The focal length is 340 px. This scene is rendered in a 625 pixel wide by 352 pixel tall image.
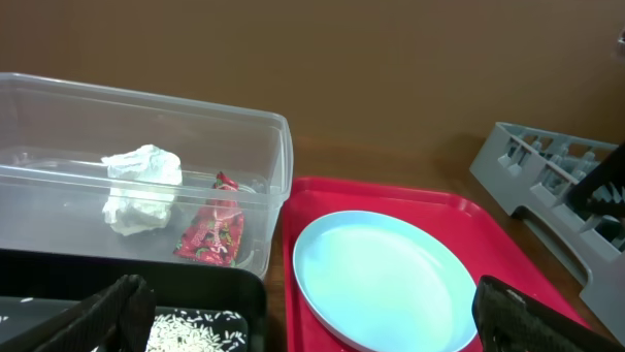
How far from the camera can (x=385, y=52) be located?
1.862 feet

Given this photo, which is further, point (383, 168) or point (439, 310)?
point (383, 168)

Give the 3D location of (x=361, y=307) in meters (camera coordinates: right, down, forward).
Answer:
(0.045, 0.121, 0.308)

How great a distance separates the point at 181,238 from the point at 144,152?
0.327 ft

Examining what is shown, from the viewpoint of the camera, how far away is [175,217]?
0.326 m

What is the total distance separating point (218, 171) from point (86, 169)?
0.153 meters

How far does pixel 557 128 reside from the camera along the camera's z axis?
679 millimetres

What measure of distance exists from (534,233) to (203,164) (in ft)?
1.579

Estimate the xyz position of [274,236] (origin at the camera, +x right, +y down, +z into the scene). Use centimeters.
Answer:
(-4.2, 6.8, 37.5)

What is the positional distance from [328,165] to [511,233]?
0.288 meters

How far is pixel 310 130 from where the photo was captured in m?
0.629

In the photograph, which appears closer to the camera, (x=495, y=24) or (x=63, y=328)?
(x=63, y=328)

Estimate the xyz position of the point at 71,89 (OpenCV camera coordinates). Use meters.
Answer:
(-0.266, -0.096, 0.367)

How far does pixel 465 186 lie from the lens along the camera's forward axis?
585 millimetres

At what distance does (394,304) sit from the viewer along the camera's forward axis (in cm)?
32.0

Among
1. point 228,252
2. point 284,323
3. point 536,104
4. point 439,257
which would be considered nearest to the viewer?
point 284,323

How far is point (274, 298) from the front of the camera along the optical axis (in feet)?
0.992

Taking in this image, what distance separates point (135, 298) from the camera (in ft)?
0.285

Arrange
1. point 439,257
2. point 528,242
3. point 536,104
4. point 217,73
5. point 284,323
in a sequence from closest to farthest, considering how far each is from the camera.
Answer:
point 284,323 < point 439,257 < point 528,242 < point 217,73 < point 536,104

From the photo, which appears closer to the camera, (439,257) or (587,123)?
(439,257)

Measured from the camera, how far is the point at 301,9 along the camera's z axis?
521mm

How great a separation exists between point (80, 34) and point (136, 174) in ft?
1.068

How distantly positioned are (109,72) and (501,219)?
664 mm
